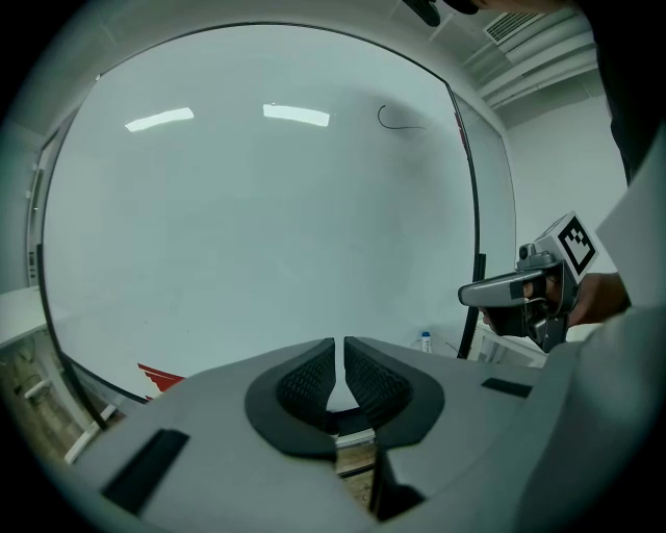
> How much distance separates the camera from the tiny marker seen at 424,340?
Roughly 0.258 m from the viewpoint.
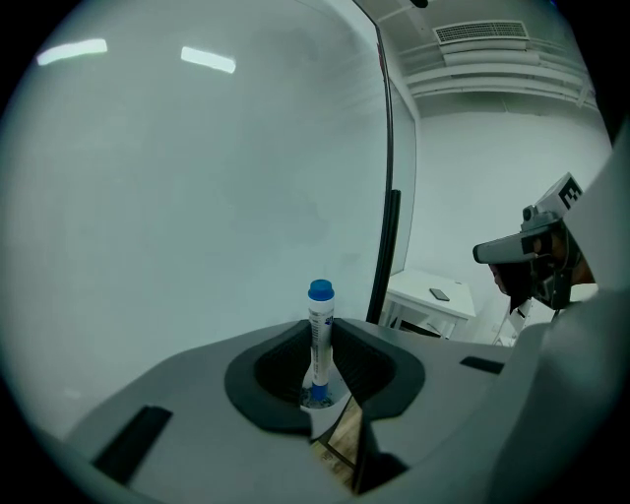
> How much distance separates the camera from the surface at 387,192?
Roughly 0.222 m from the viewpoint.
